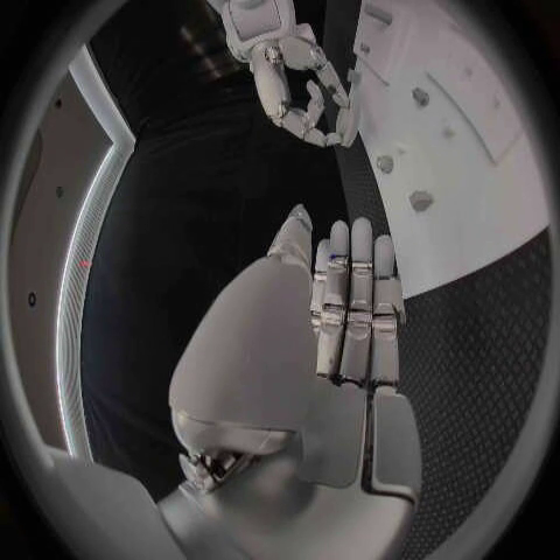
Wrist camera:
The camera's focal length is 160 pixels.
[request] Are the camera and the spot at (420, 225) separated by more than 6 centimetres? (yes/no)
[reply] yes
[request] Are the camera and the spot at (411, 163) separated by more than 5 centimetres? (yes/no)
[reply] yes
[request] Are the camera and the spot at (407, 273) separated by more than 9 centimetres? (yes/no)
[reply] yes
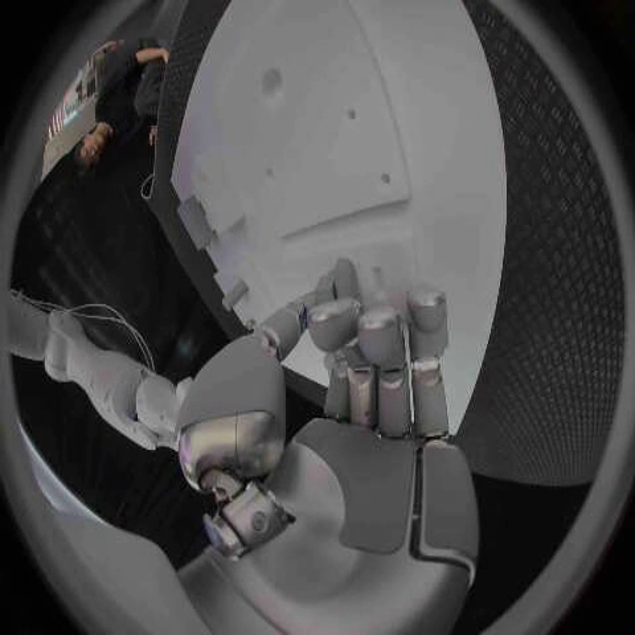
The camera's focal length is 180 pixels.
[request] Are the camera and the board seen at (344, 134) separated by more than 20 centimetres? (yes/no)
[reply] no
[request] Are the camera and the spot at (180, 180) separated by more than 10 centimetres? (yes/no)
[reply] yes
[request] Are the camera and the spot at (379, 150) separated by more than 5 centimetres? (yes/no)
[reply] yes
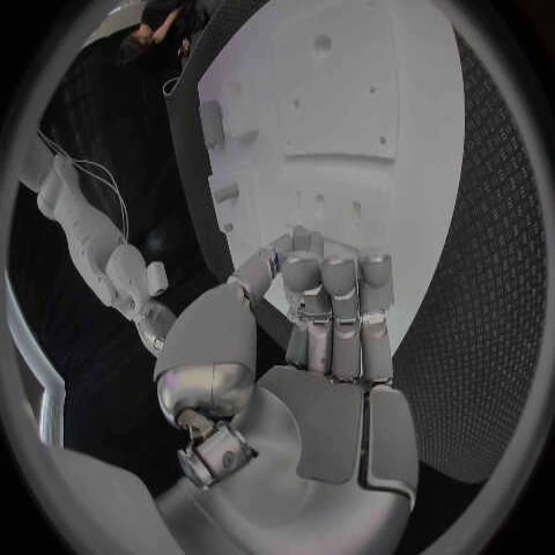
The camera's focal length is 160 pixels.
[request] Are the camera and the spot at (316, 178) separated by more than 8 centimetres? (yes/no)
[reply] yes
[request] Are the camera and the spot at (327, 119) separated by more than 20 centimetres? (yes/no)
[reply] no
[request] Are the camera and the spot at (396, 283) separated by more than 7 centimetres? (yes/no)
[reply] yes
